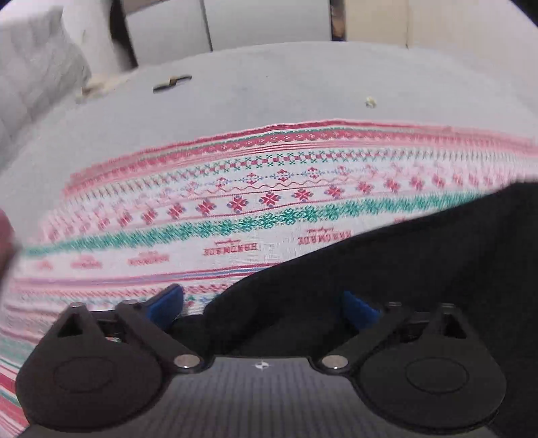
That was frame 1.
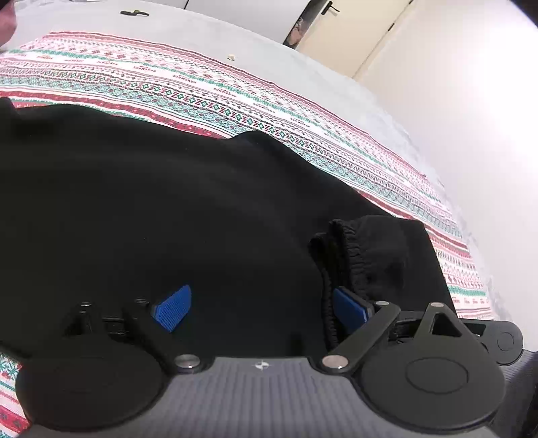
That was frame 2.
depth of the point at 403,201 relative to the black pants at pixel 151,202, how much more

About 254 millimeters

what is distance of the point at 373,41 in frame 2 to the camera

About 1684 millimeters

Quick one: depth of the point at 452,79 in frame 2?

About 1058 millimeters

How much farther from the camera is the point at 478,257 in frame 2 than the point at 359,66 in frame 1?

73 millimeters

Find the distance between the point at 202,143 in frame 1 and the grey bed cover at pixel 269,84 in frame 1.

About 196 millimeters

